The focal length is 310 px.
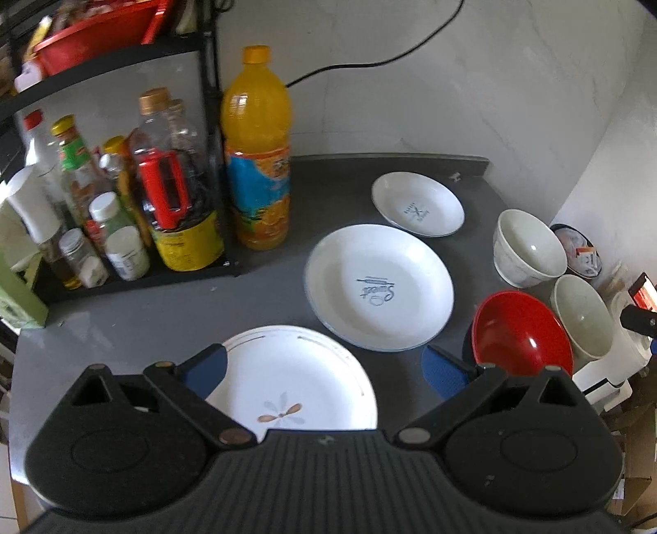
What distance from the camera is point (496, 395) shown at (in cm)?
7.7

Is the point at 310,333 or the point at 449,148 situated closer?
the point at 310,333

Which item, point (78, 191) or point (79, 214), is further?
point (79, 214)

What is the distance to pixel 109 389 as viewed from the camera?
0.068m

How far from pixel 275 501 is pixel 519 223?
587 mm

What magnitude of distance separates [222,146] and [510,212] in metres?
0.475

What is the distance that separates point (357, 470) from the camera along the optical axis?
0.049 m

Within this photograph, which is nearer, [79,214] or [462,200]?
[79,214]

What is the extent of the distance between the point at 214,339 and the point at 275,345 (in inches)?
3.30

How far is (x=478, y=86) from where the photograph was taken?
1.533 feet

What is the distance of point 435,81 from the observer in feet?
1.485

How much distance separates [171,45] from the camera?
0.185 m

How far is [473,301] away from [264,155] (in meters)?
0.362

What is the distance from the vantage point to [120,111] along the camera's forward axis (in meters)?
0.344

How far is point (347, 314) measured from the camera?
1.284ft

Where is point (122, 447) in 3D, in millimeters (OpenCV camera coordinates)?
(-43, 37, 47)

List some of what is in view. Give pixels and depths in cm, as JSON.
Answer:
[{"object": "orange juice bottle", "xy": [257, 152], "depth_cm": 31.6}, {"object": "grey countertop", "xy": [136, 312], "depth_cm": 36.6}, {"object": "black metal rack", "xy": [123, 54], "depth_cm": 16.9}]

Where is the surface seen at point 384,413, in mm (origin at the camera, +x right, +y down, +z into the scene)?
(70, 160, 323)
